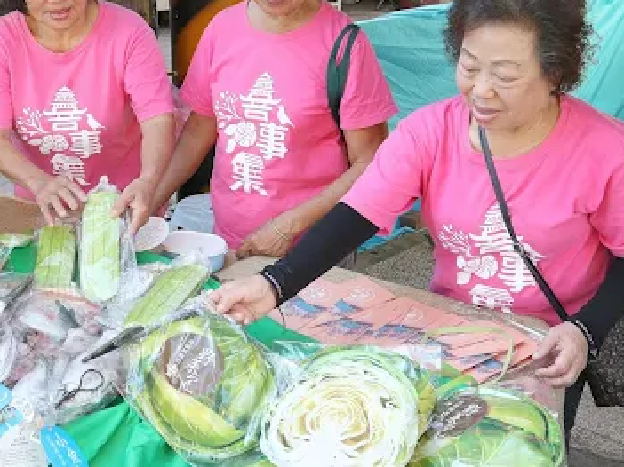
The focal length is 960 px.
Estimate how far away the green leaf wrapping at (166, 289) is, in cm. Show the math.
Edge pixels: (125, 325), (203, 264)
True size: about 18.8 cm
Size in pixels = sqrt((203 - 125)^2 + (325 - 264)^2) = 99 px
Distance from the camera = focal length * true size / size in pixels = 960 * 18.8 / 99 = 182.3 cm
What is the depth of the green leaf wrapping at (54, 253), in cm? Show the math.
Edge pixels: (59, 223), (55, 290)
True size: about 14.0 cm
Size in pixels = sqrt((59 - 55)^2 + (290 - 223)^2) = 67 px
Distance from the camera = focal length * true size / size in pixels = 960 * 14.0 / 67 = 200.6 cm
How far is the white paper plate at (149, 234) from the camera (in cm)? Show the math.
Edge pixels: (166, 220), (136, 252)
True size: about 9.9 cm
Size in pixels = sqrt((166 - 136)^2 + (252 - 220)^2) = 44 px
Distance from the camera = focal length * true size / size in pixels = 960 * 9.9 / 44 = 216.0 cm
